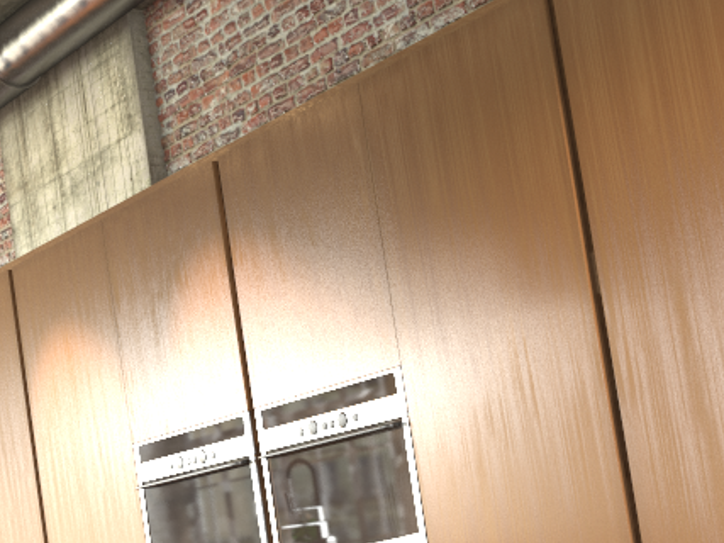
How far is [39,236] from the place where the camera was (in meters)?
8.68

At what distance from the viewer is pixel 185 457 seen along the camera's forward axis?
6172 millimetres

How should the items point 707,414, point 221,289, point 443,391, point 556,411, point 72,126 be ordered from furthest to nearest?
point 72,126, point 221,289, point 443,391, point 556,411, point 707,414

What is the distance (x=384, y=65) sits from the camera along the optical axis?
5324 mm

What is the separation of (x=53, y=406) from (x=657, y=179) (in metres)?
3.57

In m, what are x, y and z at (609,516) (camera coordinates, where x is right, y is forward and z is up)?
(0.74, 4.50, -0.73)

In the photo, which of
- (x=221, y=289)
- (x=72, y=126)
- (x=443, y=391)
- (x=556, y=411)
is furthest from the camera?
(x=72, y=126)

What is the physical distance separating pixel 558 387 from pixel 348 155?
4.13ft

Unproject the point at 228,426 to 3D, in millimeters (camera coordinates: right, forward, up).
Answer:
(-533, 5952, -616)

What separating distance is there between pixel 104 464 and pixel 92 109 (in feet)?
7.77

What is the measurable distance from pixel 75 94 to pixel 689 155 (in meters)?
4.80

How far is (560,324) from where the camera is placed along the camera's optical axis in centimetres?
466

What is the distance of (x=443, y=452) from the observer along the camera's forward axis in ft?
16.5

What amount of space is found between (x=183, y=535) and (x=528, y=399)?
6.66 feet

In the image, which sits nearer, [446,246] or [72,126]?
[446,246]

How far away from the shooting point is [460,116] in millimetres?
5005

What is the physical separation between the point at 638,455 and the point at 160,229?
2608mm

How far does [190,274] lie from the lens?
242 inches

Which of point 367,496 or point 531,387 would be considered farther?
point 367,496

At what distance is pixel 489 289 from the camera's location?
4.89 meters

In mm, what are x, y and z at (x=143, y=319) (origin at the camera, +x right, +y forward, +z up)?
(-936, 6413, -205)

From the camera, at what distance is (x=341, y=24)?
6.86 m

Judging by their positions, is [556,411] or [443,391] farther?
[443,391]
